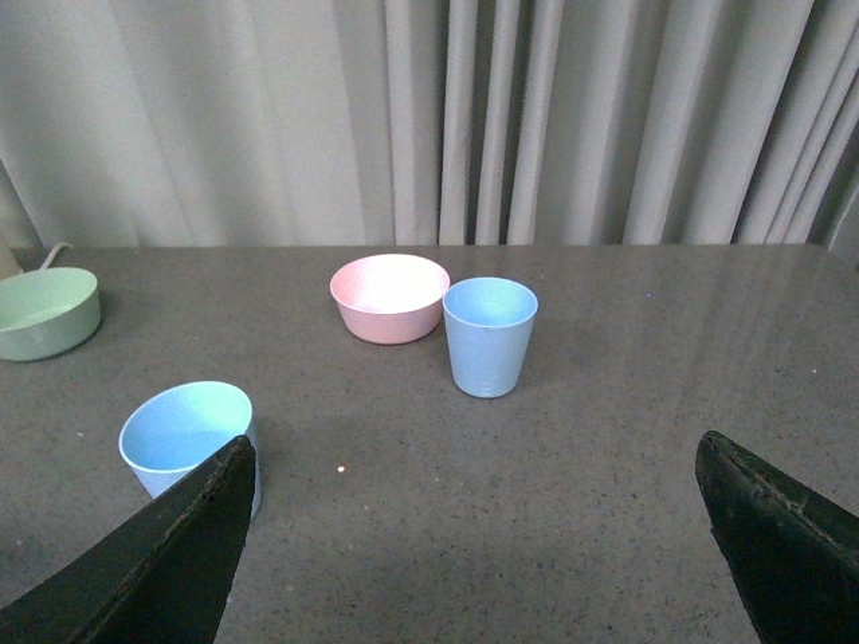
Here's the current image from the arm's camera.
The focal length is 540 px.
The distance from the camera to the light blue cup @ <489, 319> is 0.477 meters.
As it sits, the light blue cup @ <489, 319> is 0.081 meters tall.
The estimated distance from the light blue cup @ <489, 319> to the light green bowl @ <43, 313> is 0.479 meters.
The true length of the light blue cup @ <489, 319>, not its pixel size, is 0.104 meters.
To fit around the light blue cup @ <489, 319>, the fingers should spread 0.065 meters.
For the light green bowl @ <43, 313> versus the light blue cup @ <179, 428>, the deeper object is the light green bowl.
